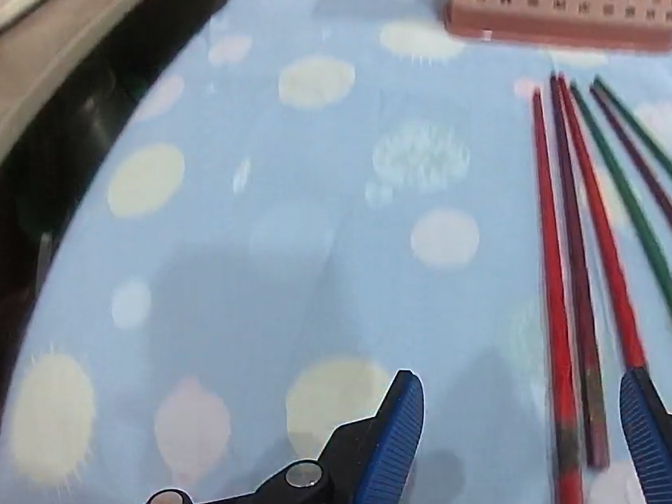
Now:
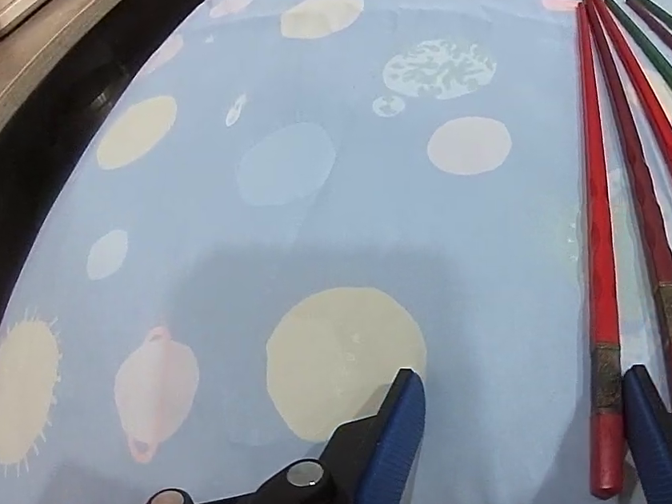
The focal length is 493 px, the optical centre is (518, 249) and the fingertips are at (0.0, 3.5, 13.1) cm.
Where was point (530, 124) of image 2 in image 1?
[497, 219]
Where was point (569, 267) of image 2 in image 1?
[519, 355]
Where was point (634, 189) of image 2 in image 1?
[574, 289]
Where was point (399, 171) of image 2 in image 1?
[387, 260]
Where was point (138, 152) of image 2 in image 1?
[150, 204]
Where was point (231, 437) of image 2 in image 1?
[252, 470]
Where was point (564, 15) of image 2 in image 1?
[533, 102]
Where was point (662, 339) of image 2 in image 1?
[583, 415]
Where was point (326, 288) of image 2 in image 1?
[330, 360]
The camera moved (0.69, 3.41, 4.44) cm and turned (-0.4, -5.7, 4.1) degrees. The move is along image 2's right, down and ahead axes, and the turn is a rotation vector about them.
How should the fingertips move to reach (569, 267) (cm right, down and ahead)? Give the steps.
In image 1: (519, 355)
Lens distortion: small
Without the rotation = (519, 355) rotated by (0.4, 5.7, -4.1) degrees = (576, 350)
Parallax in y = 350 - 267 = 83 px
Pixels from centre = 350 - 249 = 101 px
Depth = (focal length * move down - pixels from centre * move ahead) / parallax = (493 * 3.41 - 101 * 4.44) / 83 = (1681.13 - 448.44) / 83 = 1232.69 / 83 = 14.9 cm
Right of the camera = (x - centre x) * depth / focal length = (569 - 518) * 14.9 / 493 = 1.5 cm
Down from the camera = (y - centre y) * depth / focal length = (267 - 249) * 14.9 / 493 = 0.5 cm
Offset = (right, down, depth) - fingertips = (1.5, 0.5, 14.9) - (0.0, 3.5, 13.1) = (1.5, -3.0, 1.8) cm
Between the fingers? no
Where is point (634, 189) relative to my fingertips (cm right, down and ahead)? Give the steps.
In image 1: (574, 289)
Lens distortion: small
Without the rotation = (574, 289) rotated by (0.4, 5.7, -4.1) degrees = (627, 280)
Parallax in y = 280 - 189 = 91 px
Pixels from centre = 280 - 249 = 31 px
Depth = (focal length * move down - pixels from centre * move ahead) / parallax = (493 * 3.41 - 31 * 4.44) / 91 = (1681.13 - 137.64) / 91 = 1543.49 / 91 = 17.0 cm
Right of the camera = (x - centre x) * depth / focal length = (634 - 518) * 17.0 / 493 = 4.0 cm
Down from the camera = (y - centre y) * depth / focal length = (189 - 249) * 17.0 / 493 = -2.1 cm
Offset = (right, down, depth) - fingertips = (4.0, -2.1, 17.0) - (0.0, 3.5, 13.1) = (4.0, -5.6, 3.9) cm
Between the fingers? no
